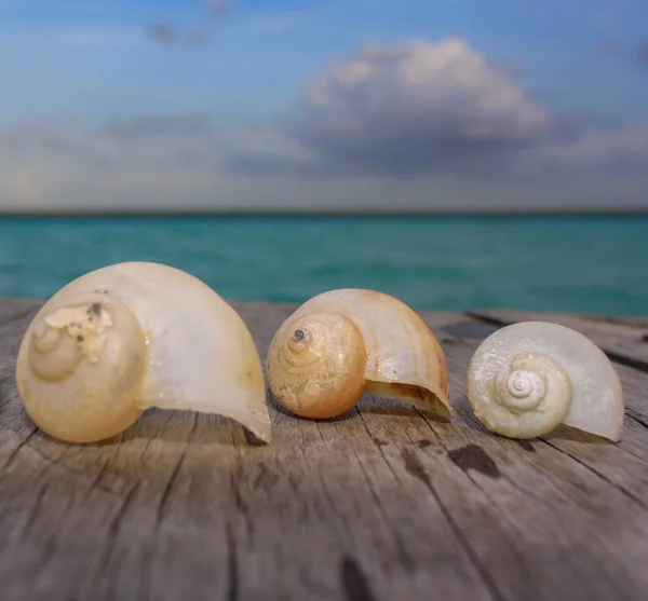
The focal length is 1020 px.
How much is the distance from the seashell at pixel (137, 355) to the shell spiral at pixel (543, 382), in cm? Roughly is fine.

7 cm

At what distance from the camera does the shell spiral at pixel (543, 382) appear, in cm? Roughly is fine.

18 cm

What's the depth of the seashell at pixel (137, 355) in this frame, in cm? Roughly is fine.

17 cm

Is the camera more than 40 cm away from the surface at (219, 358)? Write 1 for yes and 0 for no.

0

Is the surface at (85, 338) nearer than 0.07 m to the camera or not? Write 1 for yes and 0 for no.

0

